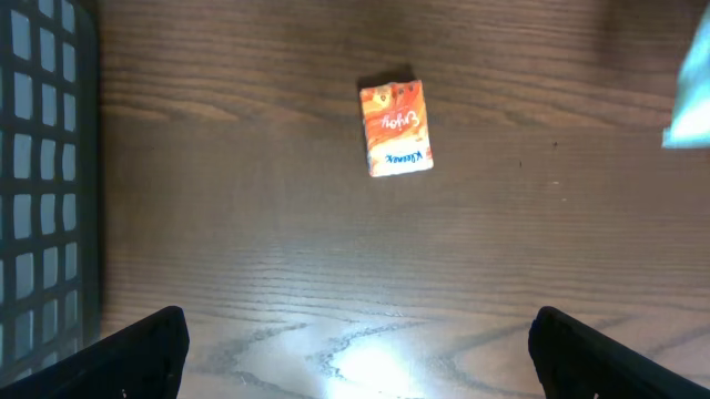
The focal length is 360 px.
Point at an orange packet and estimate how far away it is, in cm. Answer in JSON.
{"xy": [393, 101], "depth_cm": 29.4}
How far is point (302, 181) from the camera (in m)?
0.322
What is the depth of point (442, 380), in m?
0.332
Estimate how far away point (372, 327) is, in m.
0.328
